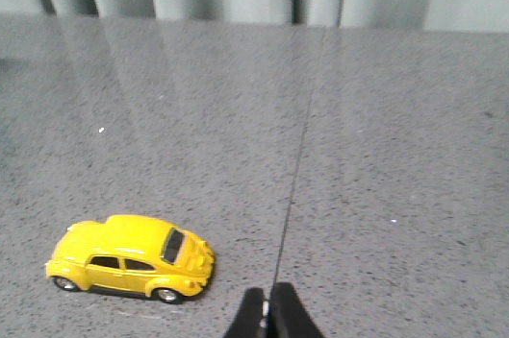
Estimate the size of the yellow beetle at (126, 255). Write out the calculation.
Actual span ≈ 9.9 cm
Edge pixels: (56, 247), (211, 266)
Apparent span = √((211 − 56)² + (266 − 247)²) = 156 px
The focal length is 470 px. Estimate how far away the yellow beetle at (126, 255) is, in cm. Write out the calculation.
Depth = focal length × actual span ÷ apparent span = 470 × 9.9 ÷ 156 = 29.8 cm
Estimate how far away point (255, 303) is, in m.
0.101
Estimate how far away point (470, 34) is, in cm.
57.3
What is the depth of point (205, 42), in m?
0.578
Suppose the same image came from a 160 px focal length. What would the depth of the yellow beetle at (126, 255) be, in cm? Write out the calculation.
Depth = focal length × actual span ÷ apparent span = 160 × 9.9 ÷ 156 = 10.2 cm
